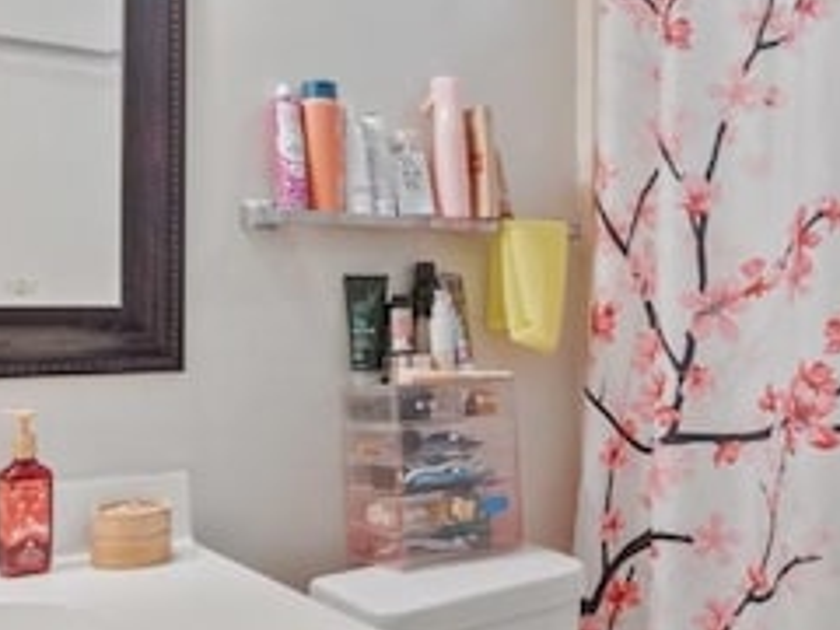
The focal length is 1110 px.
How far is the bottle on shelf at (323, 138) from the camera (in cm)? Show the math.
Opposite edges: (321, 79), (327, 213)
Actual size ≈ 20.0 cm
Apparent size = sqrt((327 - 321)^2 + (213 - 79)^2) = 134 px
Distance from the camera = focal length * actual size / apparent size = 1110 * 20.0 / 134 = 165.7 cm
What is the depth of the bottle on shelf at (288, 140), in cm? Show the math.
Opposite edges: (281, 83), (292, 212)
Actual size ≈ 18.8 cm
Apparent size = sqrt((292 - 281)^2 + (212 - 83)^2) = 129 px
Distance from the camera = focal length * actual size / apparent size = 1110 * 18.8 / 129 = 161.8 cm
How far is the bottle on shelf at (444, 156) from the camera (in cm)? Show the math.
Opposite edges: (440, 75), (456, 219)
Actual size ≈ 23.2 cm
Apparent size = sqrt((456 - 440)^2 + (219 - 75)^2) = 145 px
Distance from the camera = focal length * actual size / apparent size = 1110 * 23.2 / 145 = 177.6 cm
